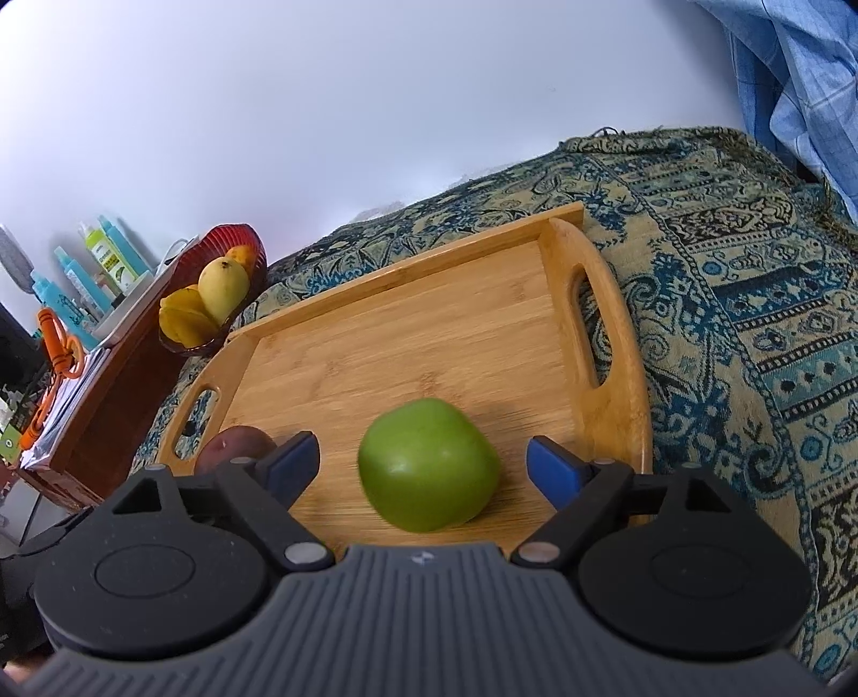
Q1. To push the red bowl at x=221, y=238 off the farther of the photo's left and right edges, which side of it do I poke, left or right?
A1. left

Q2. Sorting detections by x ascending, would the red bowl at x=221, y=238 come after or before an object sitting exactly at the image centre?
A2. before

